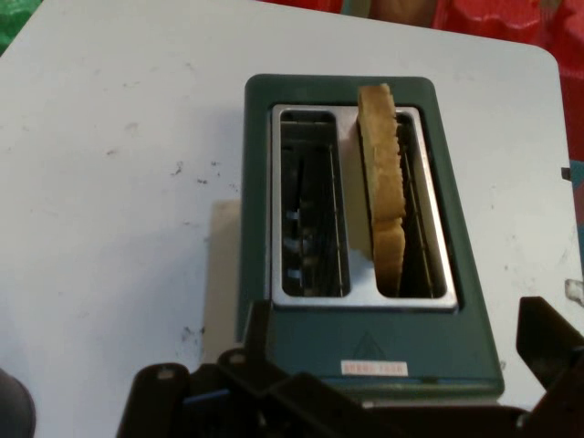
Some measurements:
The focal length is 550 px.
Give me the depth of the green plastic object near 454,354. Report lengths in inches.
Approximately 10.2 inches.
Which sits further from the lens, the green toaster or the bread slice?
The farther one is the green toaster.
